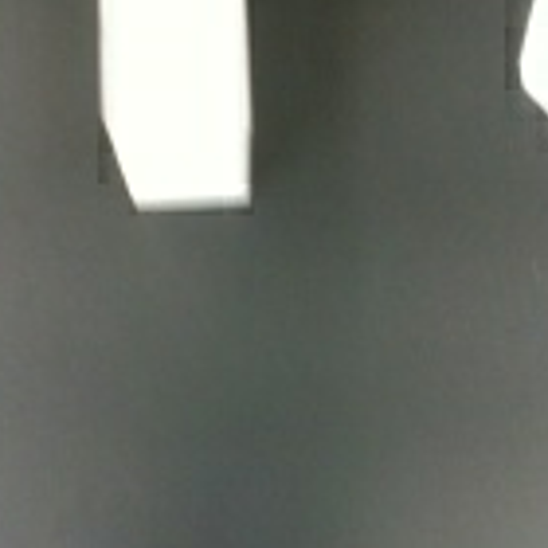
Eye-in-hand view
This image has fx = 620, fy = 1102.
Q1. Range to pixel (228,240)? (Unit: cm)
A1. ~16.3 centimetres

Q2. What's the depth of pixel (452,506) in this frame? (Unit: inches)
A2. ~6.2 inches

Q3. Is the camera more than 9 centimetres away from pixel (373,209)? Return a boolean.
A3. true

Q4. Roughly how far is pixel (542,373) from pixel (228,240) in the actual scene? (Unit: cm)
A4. ~8.4 centimetres

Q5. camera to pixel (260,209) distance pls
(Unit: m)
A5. ~0.165 metres

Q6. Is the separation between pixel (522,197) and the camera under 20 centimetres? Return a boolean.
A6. true

